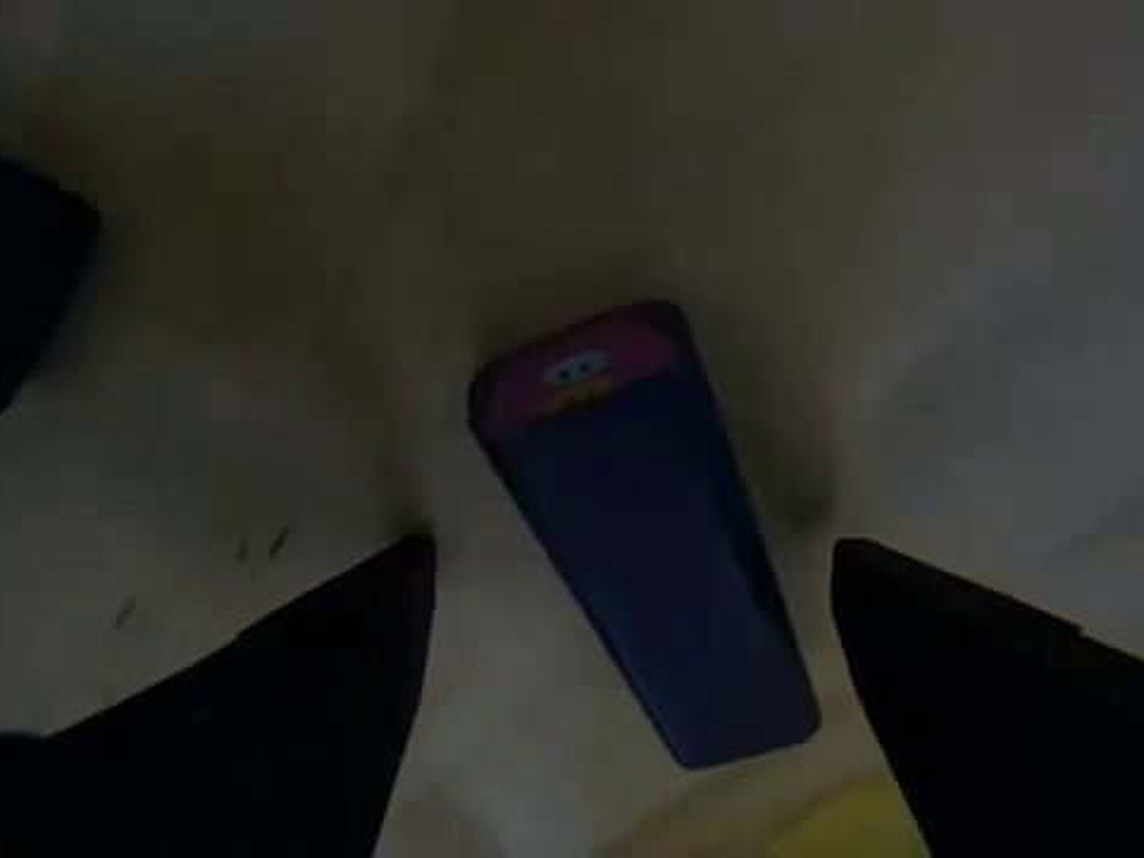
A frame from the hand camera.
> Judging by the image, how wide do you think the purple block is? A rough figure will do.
1 inch
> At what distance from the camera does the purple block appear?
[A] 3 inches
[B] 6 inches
[A]
